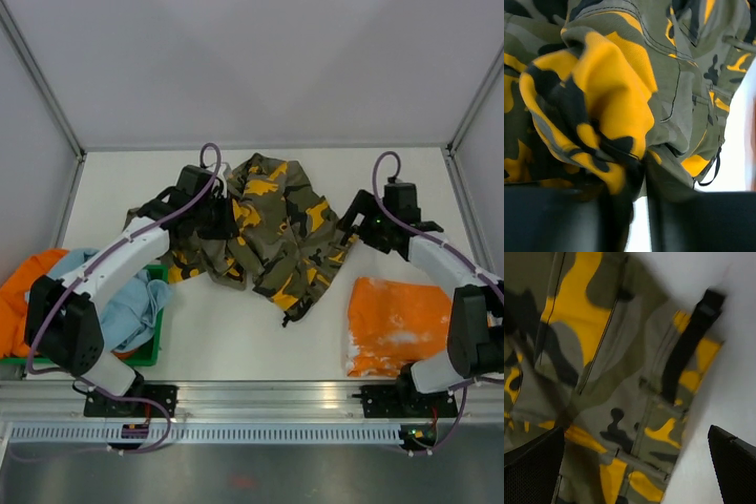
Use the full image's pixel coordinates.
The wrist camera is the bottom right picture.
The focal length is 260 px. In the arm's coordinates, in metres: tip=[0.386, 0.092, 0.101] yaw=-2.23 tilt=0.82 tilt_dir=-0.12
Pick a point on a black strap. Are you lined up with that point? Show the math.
Black strap: pixel (692, 338)
Spot straight below the gripper: (679, 407)
Offset right in the picture ~ 0.009 m
Offset up in the picture ~ 0.057 m
Picture right, in the arm's axes = (cos(yaw), sin(yaw)) = (cos(-2.23), sin(-2.23)) = (-0.612, -0.790)
Picture up, in the arm's axes = (-sin(yaw), cos(yaw)) = (0.790, -0.612)
Move = offset right * picture right + offset up * picture up = 0.009 * (-0.612, -0.790) + 0.057 * (0.790, -0.612) = (0.040, -0.042) m
New position = tip + move = (0.386, 0.092) + (0.040, -0.042) = (0.426, 0.050) m
Length of the move = sqrt(0.040**2 + (-0.042)**2) = 0.058 m
Lined up (within 0.02 m)? 0.058 >= 0.02, so no
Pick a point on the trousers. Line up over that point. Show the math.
Trousers: pixel (588, 391)
Spot straight below the gripper: (679, 407)
Offset right in the picture ~ -0.097 m
Offset up in the picture ~ 0.007 m
Picture right, in the arm's axes = (cos(yaw), sin(yaw)) = (cos(-2.23), sin(-2.23)) = (-0.612, -0.790)
Picture up, in the arm's axes = (-sin(yaw), cos(yaw)) = (0.790, -0.612)
Move = offset right * picture right + offset up * picture up = -0.097 * (-0.612, -0.790) + 0.007 * (0.790, -0.612) = (0.065, 0.072) m
New position = tip + move = (0.386, 0.092) + (0.065, 0.072) = (0.451, 0.164) m
Length of the move = sqrt(0.065**2 + 0.072**2) = 0.097 m
Lined up before moving (within 0.02 m)? 0.097 >= 0.02, so no
